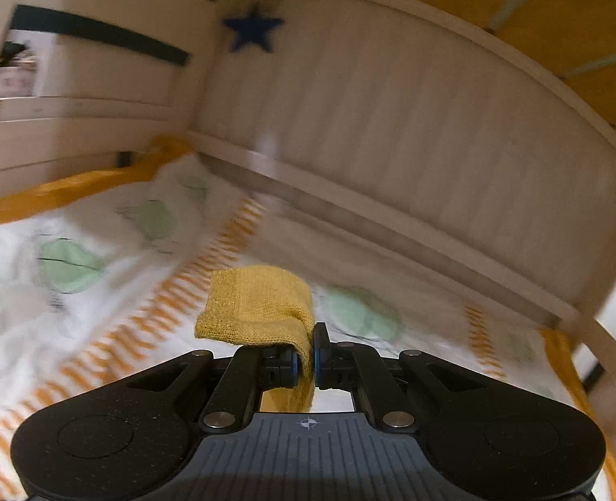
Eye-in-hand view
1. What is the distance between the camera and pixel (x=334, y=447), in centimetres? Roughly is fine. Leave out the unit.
5
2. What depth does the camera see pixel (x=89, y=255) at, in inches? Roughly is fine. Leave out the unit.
18
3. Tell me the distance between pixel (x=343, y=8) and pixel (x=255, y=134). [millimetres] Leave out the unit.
582
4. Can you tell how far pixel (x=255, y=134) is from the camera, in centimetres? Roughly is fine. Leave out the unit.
102
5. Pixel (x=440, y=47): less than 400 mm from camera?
nope
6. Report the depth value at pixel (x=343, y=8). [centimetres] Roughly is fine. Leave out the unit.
83
